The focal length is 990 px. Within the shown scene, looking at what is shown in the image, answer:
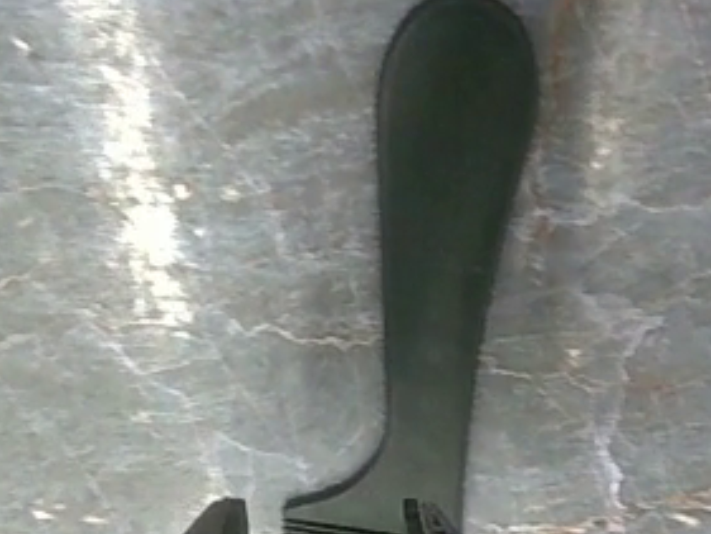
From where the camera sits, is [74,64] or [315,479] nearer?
[74,64]

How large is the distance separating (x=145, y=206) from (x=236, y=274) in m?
0.017

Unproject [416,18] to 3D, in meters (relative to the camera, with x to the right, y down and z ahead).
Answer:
(0.008, -0.032, 0.134)

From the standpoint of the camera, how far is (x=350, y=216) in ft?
0.490

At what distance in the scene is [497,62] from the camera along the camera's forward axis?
135 millimetres

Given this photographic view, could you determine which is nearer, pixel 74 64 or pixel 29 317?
pixel 74 64

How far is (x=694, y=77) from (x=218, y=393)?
0.089 metres

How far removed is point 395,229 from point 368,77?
0.075 feet

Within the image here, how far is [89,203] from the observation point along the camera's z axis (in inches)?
6.02

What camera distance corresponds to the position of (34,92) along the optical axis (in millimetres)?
145

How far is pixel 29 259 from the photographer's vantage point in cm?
15.9

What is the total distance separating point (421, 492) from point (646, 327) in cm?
4.9

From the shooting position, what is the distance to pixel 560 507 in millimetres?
172

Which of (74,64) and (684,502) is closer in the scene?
(74,64)

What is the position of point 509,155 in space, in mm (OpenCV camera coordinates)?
(21, -15, 141)

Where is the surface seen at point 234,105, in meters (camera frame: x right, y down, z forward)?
(-0.017, -0.023, 0.143)

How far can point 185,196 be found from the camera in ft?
0.494

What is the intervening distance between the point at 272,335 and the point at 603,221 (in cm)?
5.5

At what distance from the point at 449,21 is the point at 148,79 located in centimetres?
4.3

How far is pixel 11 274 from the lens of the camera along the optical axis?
16.1 cm

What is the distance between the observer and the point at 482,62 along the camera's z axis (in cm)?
13.5
